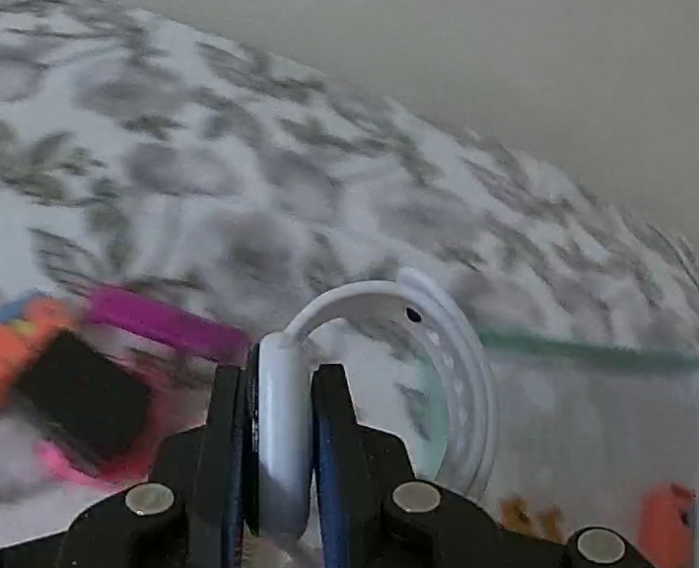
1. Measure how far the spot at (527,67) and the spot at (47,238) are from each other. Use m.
0.361 m
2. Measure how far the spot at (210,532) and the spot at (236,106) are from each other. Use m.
0.350 m
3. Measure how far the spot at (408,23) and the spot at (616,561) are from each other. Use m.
0.420 m
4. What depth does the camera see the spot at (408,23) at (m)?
0.421 m
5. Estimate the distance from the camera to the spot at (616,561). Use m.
0.069 m
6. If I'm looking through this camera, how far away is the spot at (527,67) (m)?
0.435 m
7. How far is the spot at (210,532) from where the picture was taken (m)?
0.077 m
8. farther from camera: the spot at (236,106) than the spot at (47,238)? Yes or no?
Yes
